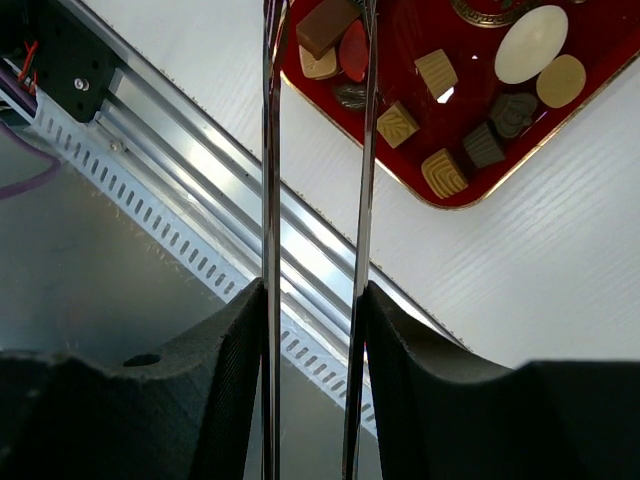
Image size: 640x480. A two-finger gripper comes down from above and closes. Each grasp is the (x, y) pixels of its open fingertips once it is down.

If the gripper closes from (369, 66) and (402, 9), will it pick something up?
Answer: No

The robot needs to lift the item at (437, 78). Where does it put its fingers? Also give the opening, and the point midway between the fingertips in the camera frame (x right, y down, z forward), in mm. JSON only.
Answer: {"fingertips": [[409, 92], [467, 51]], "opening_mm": 38, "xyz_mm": [69, -99, 232]}

